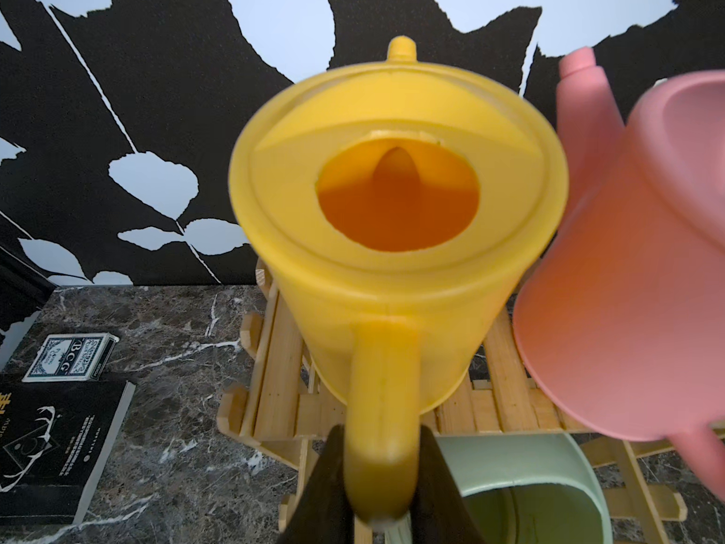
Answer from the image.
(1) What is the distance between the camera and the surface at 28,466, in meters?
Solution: 0.408m
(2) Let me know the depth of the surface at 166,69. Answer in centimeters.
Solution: 29.6cm
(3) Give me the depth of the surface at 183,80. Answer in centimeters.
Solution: 30.3cm
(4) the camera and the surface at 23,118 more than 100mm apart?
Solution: yes
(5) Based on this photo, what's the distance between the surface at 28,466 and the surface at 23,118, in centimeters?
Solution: 37.5cm
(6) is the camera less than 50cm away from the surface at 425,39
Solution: yes
